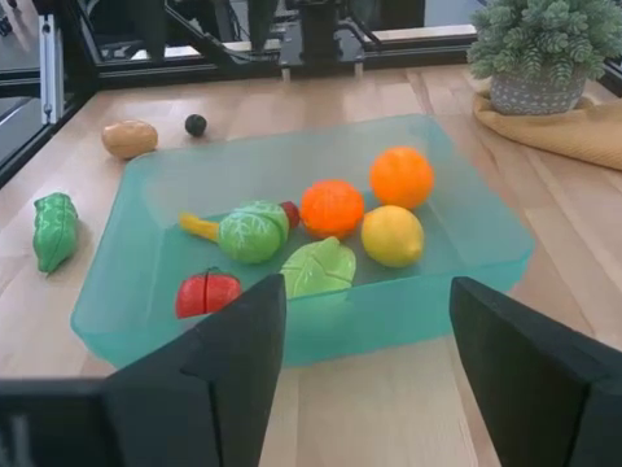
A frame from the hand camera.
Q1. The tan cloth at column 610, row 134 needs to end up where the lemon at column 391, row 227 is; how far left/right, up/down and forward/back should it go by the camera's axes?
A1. Left 0.226 m / down 0.090 m / back 0.103 m

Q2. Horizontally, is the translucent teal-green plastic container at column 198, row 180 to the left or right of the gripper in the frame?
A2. Left

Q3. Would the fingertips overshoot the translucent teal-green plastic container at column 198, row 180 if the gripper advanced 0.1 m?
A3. No

